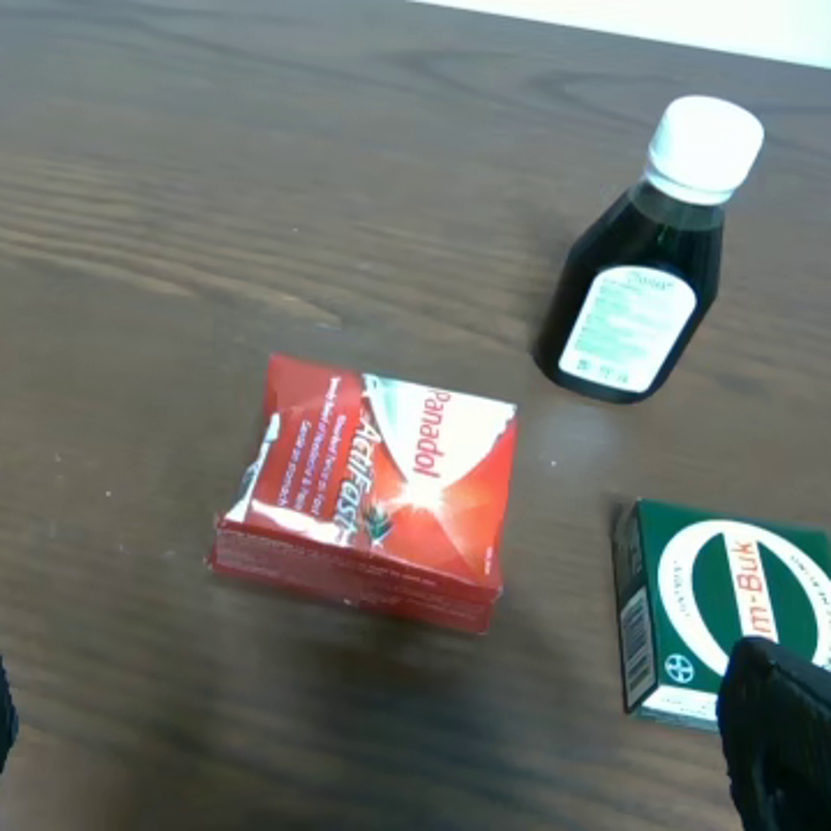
Which way should the camera turn, right or left, for the barcode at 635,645 to leave the frame before whatever is at the centre of the current view does?

left

Would the barcode be cut away before the middle if you cropped the photo bit by bit from its left side?

no

Scanning sideways across the image, starting from which edge, left or right, would the green box at 723,578 turn up later?

left

Measuring distance in pixels from the image's bottom edge, which of the barcode or the white cap at 707,137 is closer?

the barcode

